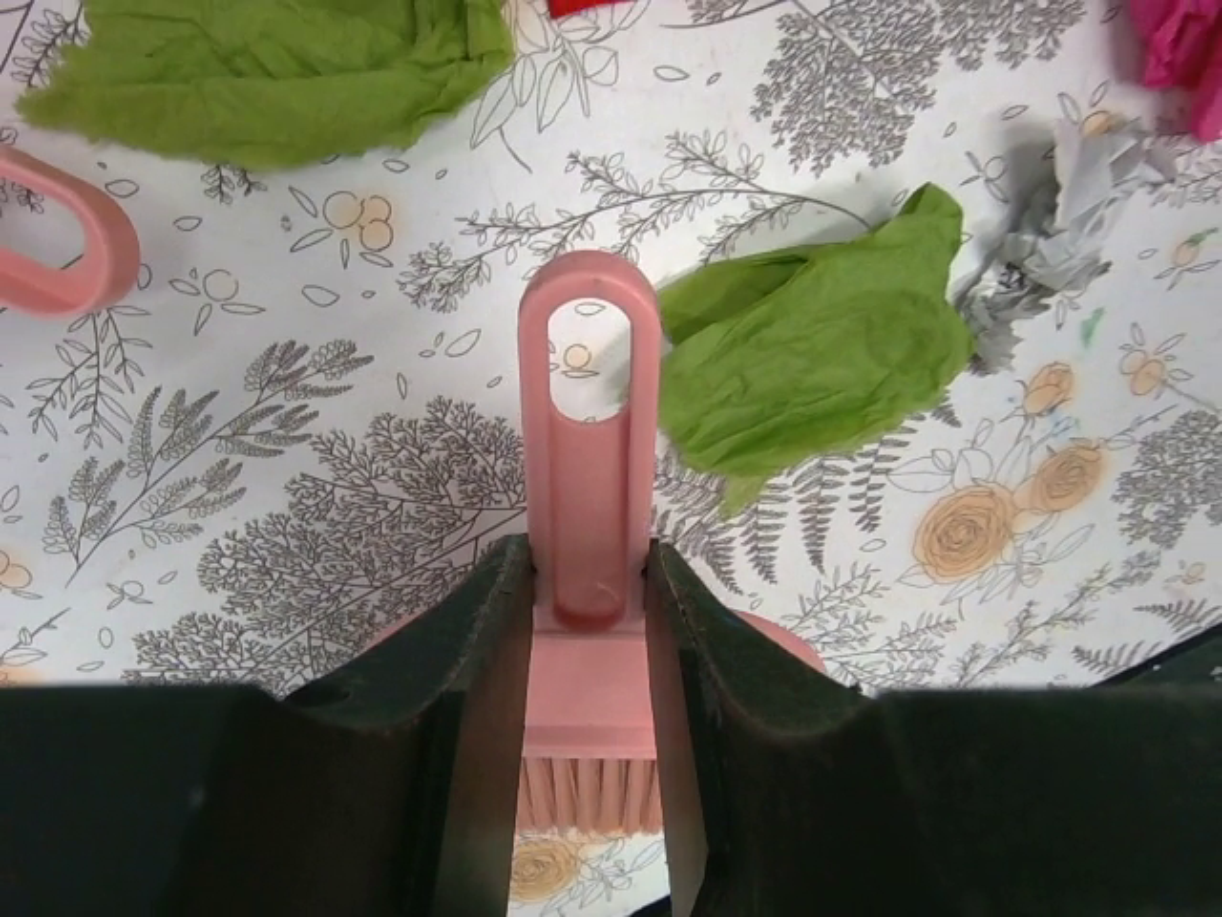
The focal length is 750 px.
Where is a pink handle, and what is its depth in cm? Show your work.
Pixel: (587, 469)
Edges: (524, 441), (653, 441)
Size in pixels = 653 - 524 = 129 px
Real size ≈ 2.1 cm
Depth = focal length * real size / size in pixels = 750 * 2.1 / 129 = 12.2 cm
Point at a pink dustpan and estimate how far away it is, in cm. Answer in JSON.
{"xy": [35, 287], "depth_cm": 14.2}
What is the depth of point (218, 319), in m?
0.192
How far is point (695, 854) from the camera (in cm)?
7.0
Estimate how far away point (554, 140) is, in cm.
18.8
